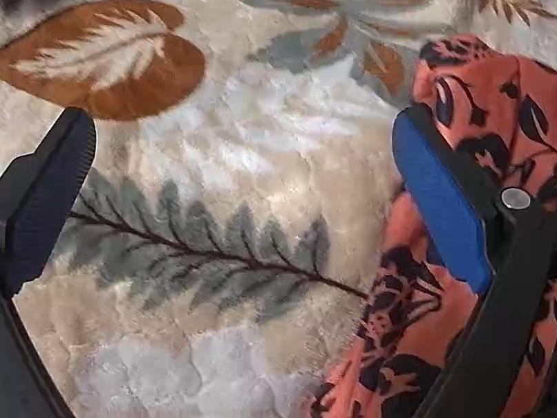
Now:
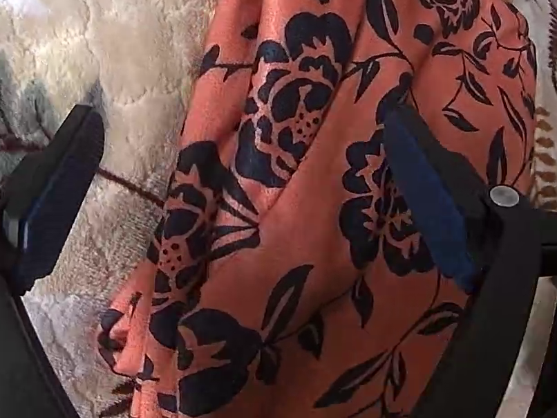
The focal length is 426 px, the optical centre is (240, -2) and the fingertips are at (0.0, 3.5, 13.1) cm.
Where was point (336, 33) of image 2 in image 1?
[494, 146]
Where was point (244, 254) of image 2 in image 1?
[431, 316]
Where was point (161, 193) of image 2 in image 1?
[371, 291]
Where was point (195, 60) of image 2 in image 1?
[394, 189]
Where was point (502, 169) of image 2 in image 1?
out of view
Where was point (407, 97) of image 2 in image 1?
out of view
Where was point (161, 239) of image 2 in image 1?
[369, 316]
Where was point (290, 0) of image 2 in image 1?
[455, 130]
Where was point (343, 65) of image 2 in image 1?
[503, 169]
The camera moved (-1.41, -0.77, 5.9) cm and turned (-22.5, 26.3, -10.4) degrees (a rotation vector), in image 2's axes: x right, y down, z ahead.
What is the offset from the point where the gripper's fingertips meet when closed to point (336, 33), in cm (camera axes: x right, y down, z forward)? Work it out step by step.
In image 1: (494, 146)
Lens distortion: too large to triangulate
Depth by eye ≈ 15.8 cm
Right of the camera = (x - centre x) * depth / focal length = (336 - 240) * 15.8 / 426 = 3.6 cm
Down from the camera = (y - centre y) * depth / focal length = (33 - (-2)) * 15.8 / 426 = 1.3 cm
From the fingertips = (right, down, depth) - fingertips = (3.6, 1.3, 15.8) - (0.0, 3.5, 13.1) = (3.6, -2.2, 2.7) cm
Would closing now pinch that exact spot? no
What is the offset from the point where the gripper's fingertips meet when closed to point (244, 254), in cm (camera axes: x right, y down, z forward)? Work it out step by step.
In image 1: (431, 316)
Lens distortion: too large to triangulate
Depth by eye ≈ 11.6 cm
Right of the camera ≈ 0.1 cm
Down from the camera ≈ 8.0 cm
From the fingertips = (right, down, depth) - fingertips = (0.1, 8.0, 11.6) - (0.0, 3.5, 13.1) = (0.1, 4.5, -1.5) cm
Would closing now pinch that exact spot? no
